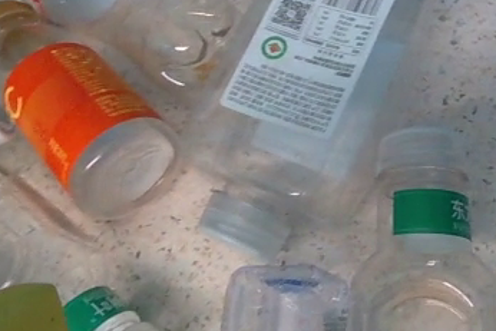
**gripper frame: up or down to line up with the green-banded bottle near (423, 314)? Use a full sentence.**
In the gripper's own frame, the vertical direction toward the green-banded bottle near (423, 314) is down.

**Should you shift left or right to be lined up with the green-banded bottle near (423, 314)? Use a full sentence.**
To line up with the green-banded bottle near (423, 314), the gripper must shift right.

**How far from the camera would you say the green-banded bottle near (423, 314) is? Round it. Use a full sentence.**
In camera coordinates, the green-banded bottle near (423, 314) has a depth of 10 in.

